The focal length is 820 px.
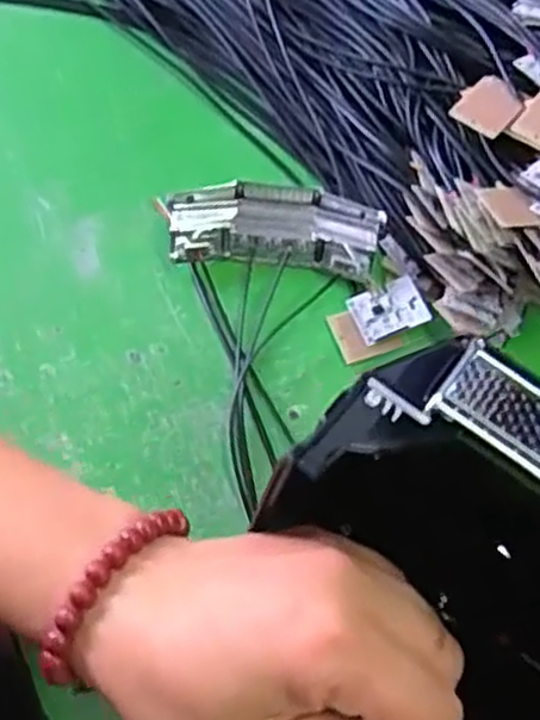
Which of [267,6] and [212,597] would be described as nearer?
[212,597]

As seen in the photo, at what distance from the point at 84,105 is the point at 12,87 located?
0.139 feet

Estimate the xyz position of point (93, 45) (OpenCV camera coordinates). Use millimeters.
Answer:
(-98, -174, 446)

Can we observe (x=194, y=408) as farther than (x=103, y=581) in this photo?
Yes

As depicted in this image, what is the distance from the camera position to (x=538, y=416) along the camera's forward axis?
0.260 meters

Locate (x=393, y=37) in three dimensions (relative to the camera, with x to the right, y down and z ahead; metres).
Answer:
(0.064, -0.167, 0.421)

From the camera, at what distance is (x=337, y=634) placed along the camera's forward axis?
0.744 feet

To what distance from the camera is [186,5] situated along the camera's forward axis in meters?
0.448

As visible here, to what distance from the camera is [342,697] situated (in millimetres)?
228

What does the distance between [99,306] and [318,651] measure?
0.211 metres

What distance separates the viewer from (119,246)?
0.396m

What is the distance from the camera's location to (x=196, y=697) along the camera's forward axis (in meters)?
0.234

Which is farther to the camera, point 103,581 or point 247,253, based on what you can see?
point 247,253

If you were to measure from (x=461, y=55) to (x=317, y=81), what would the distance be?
73mm

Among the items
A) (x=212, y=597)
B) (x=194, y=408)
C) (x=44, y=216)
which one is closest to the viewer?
(x=212, y=597)

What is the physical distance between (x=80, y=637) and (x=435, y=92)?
11.72 inches

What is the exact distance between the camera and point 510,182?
38.7 centimetres

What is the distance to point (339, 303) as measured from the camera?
0.387 metres

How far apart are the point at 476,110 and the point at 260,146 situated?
0.109 meters

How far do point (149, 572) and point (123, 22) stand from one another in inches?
13.01

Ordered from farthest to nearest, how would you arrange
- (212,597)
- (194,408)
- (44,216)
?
(44,216), (194,408), (212,597)

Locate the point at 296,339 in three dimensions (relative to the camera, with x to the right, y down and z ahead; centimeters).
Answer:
(1.2, -1.0, 37.9)

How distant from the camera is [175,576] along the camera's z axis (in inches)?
10.04
